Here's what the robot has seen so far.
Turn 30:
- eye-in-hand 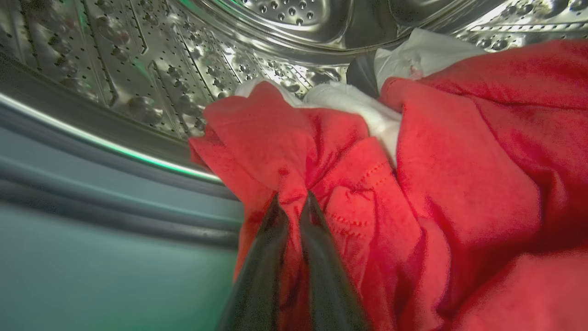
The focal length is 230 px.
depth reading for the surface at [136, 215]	97 mm
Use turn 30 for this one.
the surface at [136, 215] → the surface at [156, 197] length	11 mm
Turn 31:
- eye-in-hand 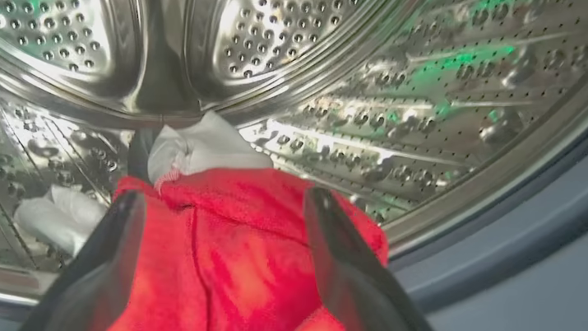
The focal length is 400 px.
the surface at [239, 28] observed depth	394 mm
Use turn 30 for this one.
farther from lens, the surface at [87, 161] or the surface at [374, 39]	The surface at [374, 39]
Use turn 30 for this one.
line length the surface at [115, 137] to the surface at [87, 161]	16 mm
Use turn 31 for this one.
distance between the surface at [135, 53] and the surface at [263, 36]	130 mm
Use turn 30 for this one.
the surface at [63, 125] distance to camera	91 mm
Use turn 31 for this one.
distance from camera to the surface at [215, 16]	380 mm
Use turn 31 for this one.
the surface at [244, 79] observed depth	418 mm
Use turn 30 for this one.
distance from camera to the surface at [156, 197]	103 mm
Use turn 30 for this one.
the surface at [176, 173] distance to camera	107 mm
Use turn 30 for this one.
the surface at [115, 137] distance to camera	101 mm
